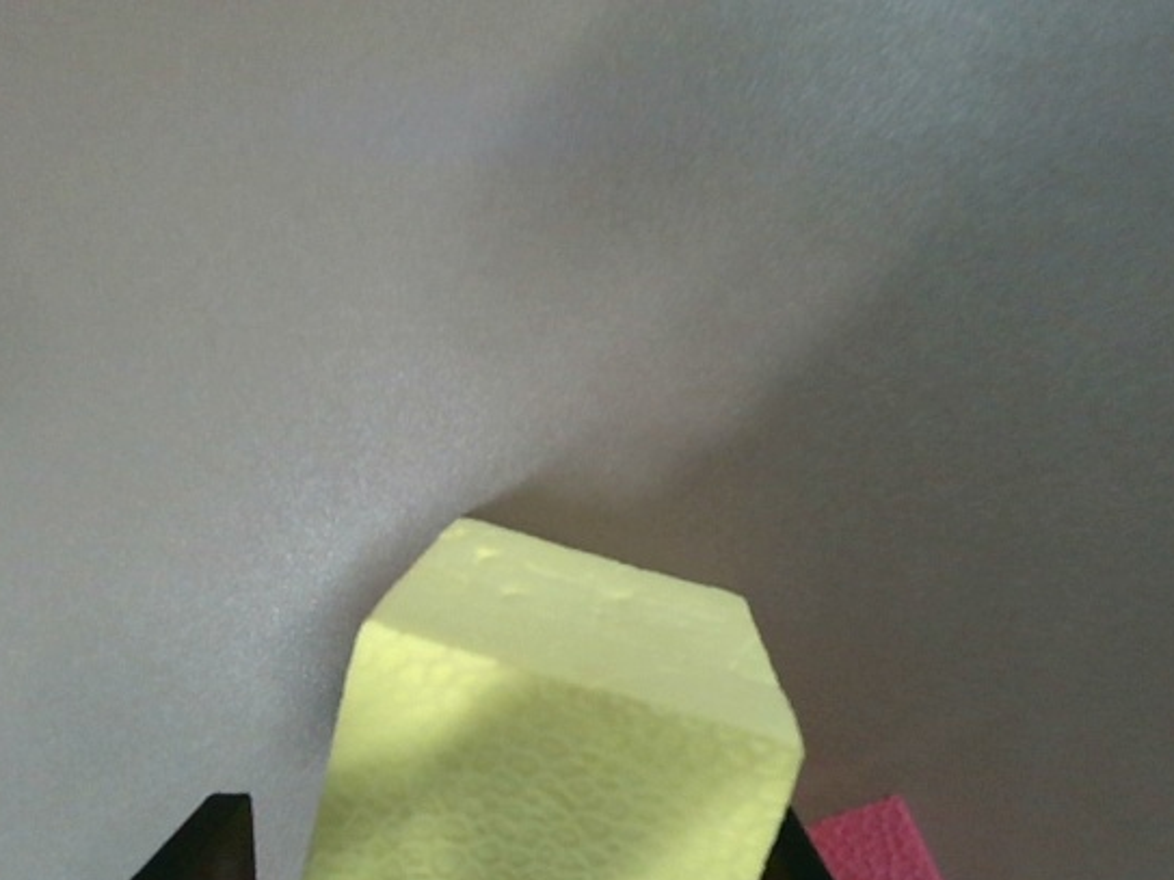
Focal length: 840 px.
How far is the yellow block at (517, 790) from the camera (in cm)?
11.1
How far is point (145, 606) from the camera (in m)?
0.180
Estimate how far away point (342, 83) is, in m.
0.154
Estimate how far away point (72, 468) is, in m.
0.175
